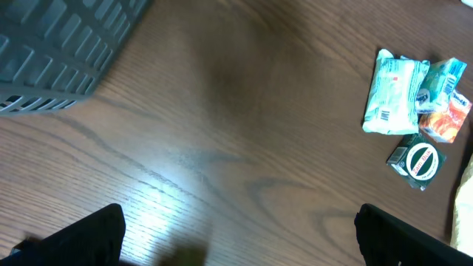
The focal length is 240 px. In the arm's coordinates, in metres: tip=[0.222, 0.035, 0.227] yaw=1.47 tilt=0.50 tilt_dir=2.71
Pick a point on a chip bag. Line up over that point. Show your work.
Chip bag: pixel (392, 119)
Where the gripper would land: (207, 159)
Offset right in the image ~ 0.261 m
Offset up in the image ~ 0.061 m
Image right, in the arm's axes = (cos(yaw), sin(yaw)) = (cos(1.47), sin(1.47)) = (0.101, 0.995)
Image up, in the arm's axes = (-sin(yaw), cos(yaw)) = (-0.995, 0.101)
Move = offset right * image right + offset up * image up = 0.261 * (0.101, 0.995) + 0.061 * (-0.995, 0.101) = (-0.034, 0.266) m
Goal = tip + move = (0.222, 0.035) + (-0.034, 0.266) = (0.188, 0.301) m
Length of the move = sqrt((-0.034)**2 + 0.266**2) = 0.268 m
Already lined up (within 0.02 m)? 0.268 >= 0.02, so no
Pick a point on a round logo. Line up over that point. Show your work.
Round logo: pixel (423, 156)
Where the gripper would land: (207, 159)
Offset right in the image ~ 0.319 m
Offset up in the image ~ 0.007 m
Image right, in the arm's axes = (cos(yaw), sin(yaw)) = (cos(1.47), sin(1.47)) = (0.101, 0.995)
Image up, in the arm's axes = (-sin(yaw), cos(yaw)) = (-0.995, 0.101)
Move = offset right * image right + offset up * image up = 0.319 * (0.101, 0.995) + 0.007 * (-0.995, 0.101) = (0.025, 0.318) m
Goal = tip + move = (0.222, 0.035) + (0.025, 0.318) = (0.247, 0.353) m
Length of the move = sqrt(0.025**2 + 0.318**2) = 0.319 m
Already lined up (within 0.02 m)? 0.319 >= 0.02, so no
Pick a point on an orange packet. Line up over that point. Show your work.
Orange packet: pixel (440, 124)
Where the gripper would land: (207, 159)
Offset right in the image ~ 0.342 m
Offset up in the image ~ 0.055 m
Image right, in the arm's axes = (cos(yaw), sin(yaw)) = (cos(1.47), sin(1.47)) = (0.101, 0.995)
Image up, in the arm's axes = (-sin(yaw), cos(yaw)) = (-0.995, 0.101)
Move = offset right * image right + offset up * image up = 0.342 * (0.101, 0.995) + 0.055 * (-0.995, 0.101) = (-0.020, 0.346) m
Goal = tip + move = (0.222, 0.035) + (-0.020, 0.346) = (0.202, 0.381) m
Length of the move = sqrt((-0.020)**2 + 0.346**2) = 0.347 m
Already lined up (within 0.02 m)? 0.347 >= 0.02, so no
